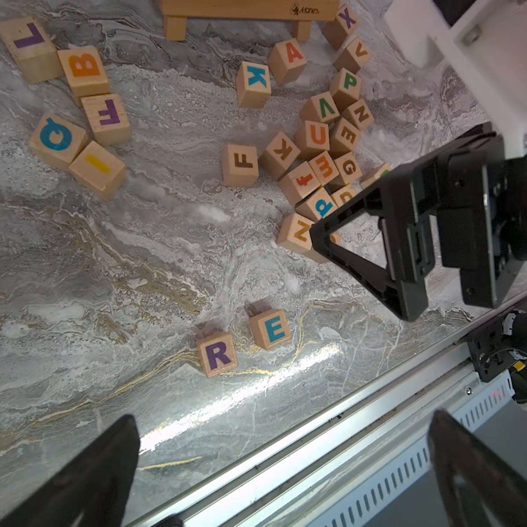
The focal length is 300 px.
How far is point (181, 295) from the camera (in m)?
0.285
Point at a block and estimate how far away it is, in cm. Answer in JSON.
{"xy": [32, 50], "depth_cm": 23.3}
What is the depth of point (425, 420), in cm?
38.6
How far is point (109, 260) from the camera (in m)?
0.264
